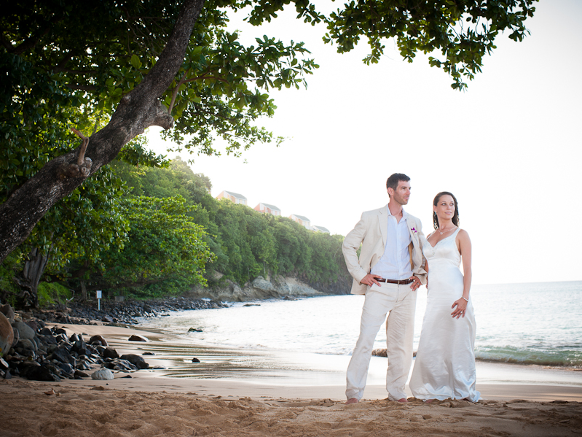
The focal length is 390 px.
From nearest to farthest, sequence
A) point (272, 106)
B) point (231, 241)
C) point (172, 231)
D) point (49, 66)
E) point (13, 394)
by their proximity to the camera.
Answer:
1. point (13, 394)
2. point (272, 106)
3. point (49, 66)
4. point (172, 231)
5. point (231, 241)

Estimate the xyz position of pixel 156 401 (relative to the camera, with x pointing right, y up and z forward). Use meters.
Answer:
(-1.28, -1.73, 3.63)

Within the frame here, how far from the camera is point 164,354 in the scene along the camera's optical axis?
8870 mm

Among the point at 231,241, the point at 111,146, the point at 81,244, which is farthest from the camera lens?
the point at 231,241

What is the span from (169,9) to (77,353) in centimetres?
639

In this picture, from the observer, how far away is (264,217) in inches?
2960

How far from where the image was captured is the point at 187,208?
21541mm

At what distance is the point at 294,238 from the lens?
3117 inches

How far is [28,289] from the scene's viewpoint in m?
15.8

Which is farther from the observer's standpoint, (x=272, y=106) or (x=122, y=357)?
(x=122, y=357)

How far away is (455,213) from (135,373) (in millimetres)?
5506

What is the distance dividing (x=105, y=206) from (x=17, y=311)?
7717 mm

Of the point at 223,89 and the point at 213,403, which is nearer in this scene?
the point at 213,403

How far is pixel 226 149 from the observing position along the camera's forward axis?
9676 millimetres

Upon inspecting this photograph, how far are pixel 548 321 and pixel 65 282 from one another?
99.5ft

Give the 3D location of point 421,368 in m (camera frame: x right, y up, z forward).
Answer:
(1.39, -1.59, 4.18)

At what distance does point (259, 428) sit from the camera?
2.92 metres

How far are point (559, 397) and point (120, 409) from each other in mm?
5589

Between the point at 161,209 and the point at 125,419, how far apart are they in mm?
19334

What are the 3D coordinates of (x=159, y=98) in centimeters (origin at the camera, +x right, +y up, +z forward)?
(-174, 159, 509)

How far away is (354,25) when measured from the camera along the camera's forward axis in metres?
6.00

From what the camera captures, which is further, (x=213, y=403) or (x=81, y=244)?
(x=81, y=244)

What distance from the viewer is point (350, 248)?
4228 millimetres
